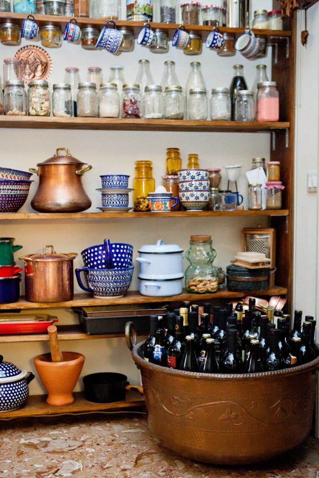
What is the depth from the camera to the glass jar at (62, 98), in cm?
246.7
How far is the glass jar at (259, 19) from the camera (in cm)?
266.4
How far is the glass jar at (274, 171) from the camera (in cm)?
274.0
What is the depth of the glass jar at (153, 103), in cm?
255.5
